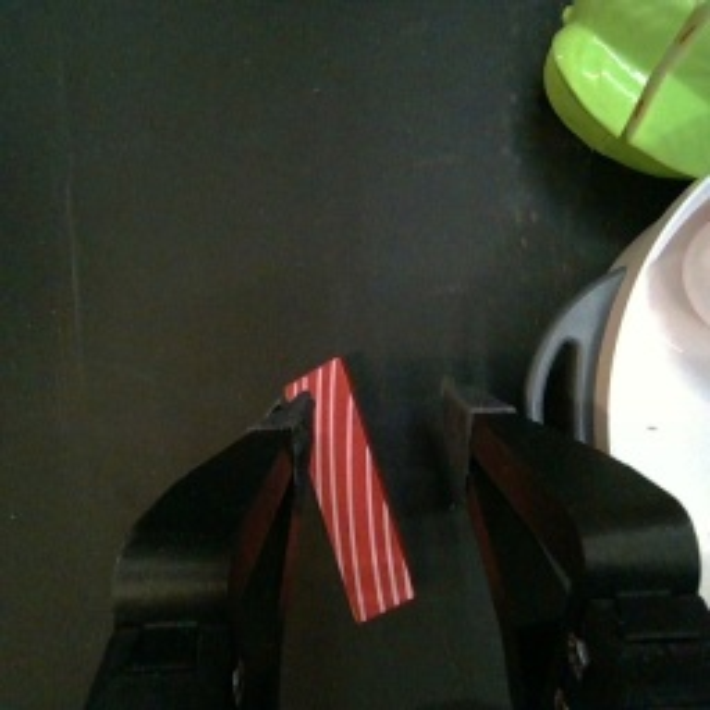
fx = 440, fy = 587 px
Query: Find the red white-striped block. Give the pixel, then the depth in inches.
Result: (348, 486), 6.8in
